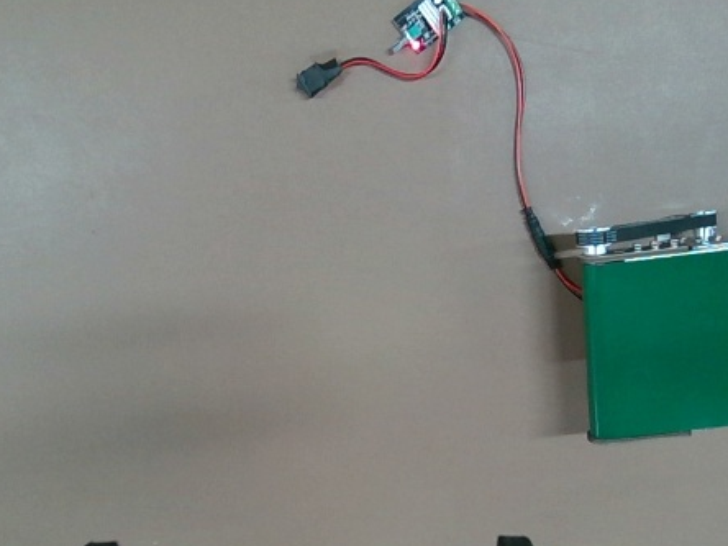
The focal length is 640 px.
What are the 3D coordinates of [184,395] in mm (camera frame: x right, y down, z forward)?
(-169, 116, 589)

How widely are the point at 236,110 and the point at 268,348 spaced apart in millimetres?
212

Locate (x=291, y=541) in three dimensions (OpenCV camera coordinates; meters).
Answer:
(-0.072, 0.265, 0.608)

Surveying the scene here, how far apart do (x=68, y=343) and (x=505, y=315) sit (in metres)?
0.405

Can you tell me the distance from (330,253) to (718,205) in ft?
1.126

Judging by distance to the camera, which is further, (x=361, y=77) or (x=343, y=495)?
(x=343, y=495)

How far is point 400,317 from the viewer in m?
0.578

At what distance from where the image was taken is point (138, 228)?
568 millimetres

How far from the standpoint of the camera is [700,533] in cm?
60.5

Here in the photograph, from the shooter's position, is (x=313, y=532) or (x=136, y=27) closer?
(x=136, y=27)

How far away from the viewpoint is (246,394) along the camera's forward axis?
1.930 ft

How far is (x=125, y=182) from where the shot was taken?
0.563 metres

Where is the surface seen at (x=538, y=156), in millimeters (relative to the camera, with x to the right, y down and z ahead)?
(151, -100, 558)

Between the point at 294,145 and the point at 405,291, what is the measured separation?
0.529 feet

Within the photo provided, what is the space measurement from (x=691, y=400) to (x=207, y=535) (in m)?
0.459

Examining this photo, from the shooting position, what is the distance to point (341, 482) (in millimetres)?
600

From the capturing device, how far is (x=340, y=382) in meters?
0.587

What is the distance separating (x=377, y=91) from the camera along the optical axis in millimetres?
551

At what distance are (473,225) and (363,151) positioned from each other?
0.380 ft

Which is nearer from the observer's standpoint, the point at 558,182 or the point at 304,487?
the point at 558,182

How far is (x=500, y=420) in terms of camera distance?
59.1 cm
